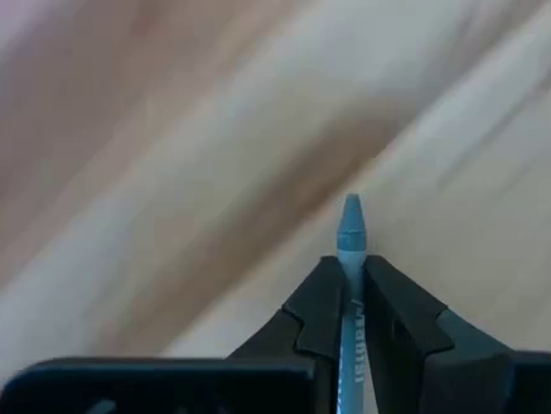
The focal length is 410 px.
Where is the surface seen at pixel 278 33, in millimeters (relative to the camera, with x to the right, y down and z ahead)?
(1, -46, 109)

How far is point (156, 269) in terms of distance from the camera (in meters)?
0.12

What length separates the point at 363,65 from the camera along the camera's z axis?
10.8cm

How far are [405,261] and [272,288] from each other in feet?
0.13

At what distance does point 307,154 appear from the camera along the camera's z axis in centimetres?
11.2

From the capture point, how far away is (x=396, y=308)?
72 mm

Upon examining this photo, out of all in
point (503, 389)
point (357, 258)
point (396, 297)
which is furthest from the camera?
point (357, 258)

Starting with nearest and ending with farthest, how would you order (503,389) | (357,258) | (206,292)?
(503,389) < (357,258) < (206,292)

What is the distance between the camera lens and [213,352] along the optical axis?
4.76 inches

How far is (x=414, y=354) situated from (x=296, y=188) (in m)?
0.06

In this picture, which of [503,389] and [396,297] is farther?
[396,297]

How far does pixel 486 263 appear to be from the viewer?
0.11 m

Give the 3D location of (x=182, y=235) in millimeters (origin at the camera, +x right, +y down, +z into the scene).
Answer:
(-26, 8, 117)

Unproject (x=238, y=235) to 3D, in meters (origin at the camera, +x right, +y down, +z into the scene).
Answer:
(-0.010, 0.008, 0.116)

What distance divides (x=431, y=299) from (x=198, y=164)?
70 millimetres

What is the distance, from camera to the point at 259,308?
11.8cm

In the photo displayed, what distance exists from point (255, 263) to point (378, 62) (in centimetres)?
6.5

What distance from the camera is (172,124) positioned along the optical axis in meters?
0.11

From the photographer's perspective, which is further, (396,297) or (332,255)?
(332,255)

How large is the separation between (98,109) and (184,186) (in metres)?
0.03

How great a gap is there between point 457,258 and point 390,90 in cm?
5.1

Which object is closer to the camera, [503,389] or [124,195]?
[503,389]

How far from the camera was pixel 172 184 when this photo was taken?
0.12m
